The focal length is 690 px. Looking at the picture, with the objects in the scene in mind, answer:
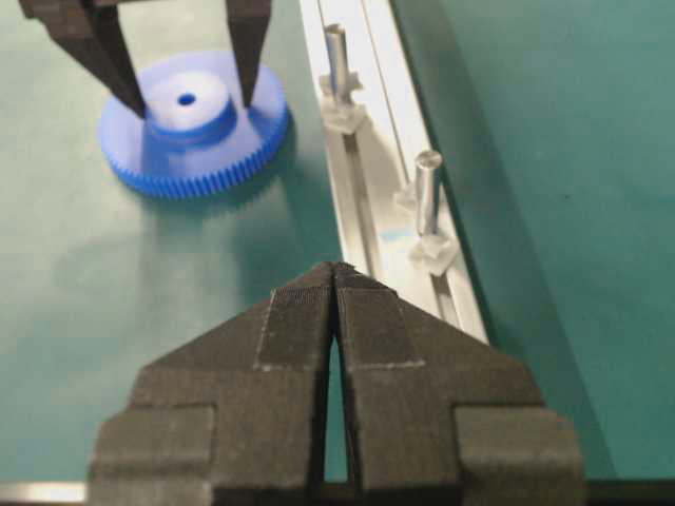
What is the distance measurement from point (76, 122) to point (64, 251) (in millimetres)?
110

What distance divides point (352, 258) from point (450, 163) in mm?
97

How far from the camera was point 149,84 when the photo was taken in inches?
17.91

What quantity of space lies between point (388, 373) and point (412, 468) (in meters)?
0.018

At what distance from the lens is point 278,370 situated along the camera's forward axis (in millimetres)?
95

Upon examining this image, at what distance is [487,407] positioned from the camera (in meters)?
0.083

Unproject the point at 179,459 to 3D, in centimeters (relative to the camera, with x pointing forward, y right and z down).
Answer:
(7.7, -1.7, 2.2)

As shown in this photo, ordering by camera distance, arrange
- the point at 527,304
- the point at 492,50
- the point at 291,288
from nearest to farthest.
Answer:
1. the point at 291,288
2. the point at 527,304
3. the point at 492,50

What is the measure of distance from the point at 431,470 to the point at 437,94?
395mm

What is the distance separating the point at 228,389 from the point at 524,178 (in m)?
0.340

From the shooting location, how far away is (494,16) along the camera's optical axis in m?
0.486

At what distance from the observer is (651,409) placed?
313mm

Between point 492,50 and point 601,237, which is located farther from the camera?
point 492,50

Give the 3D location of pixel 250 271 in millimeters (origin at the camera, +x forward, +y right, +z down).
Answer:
(378, -46, 5)

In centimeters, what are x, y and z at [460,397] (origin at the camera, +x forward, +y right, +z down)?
(8.6, 1.6, 1.7)

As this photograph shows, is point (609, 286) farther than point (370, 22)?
No

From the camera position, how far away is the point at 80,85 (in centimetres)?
48.6

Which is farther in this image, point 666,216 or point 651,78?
point 651,78

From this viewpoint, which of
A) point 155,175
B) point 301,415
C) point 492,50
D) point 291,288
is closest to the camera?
point 301,415

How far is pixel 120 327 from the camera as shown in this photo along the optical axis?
1.201 ft

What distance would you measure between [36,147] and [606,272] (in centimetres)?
36.2

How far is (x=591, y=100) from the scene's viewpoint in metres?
0.429

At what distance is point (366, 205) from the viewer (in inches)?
14.84
